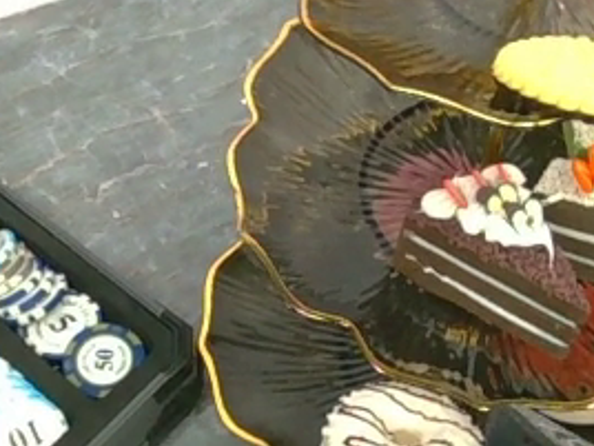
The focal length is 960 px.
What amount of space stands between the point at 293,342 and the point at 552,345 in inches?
6.11

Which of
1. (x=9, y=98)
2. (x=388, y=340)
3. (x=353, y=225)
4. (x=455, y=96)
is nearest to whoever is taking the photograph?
(x=455, y=96)

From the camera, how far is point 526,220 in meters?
0.337

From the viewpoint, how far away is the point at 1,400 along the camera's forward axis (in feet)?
1.422

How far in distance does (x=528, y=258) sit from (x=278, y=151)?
0.103 m

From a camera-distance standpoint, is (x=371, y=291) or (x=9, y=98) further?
(x=9, y=98)

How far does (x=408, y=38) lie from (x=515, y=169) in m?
0.110

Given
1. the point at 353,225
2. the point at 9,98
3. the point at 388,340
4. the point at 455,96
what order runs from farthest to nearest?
the point at 9,98 > the point at 353,225 > the point at 388,340 > the point at 455,96

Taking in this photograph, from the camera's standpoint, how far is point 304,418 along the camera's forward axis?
43.3 cm

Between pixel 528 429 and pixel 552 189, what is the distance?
9.08 inches

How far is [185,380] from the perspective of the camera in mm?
444

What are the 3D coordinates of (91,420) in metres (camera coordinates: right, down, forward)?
(-0.093, 0.089, 0.422)

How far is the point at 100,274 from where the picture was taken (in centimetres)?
46.9

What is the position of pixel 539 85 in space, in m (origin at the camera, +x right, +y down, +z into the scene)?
(0.057, -0.032, 0.235)

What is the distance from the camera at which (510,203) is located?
0.339 metres

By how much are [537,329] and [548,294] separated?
0.75 inches

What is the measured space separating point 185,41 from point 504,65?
0.420 metres

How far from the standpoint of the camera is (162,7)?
2.163 ft

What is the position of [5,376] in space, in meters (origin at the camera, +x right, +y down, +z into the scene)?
(-0.139, 0.073, 0.442)

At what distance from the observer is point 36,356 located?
0.445 metres

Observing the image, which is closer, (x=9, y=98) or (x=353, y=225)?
(x=353, y=225)

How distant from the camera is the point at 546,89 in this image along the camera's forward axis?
9.22 inches

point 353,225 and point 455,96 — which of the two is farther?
point 353,225
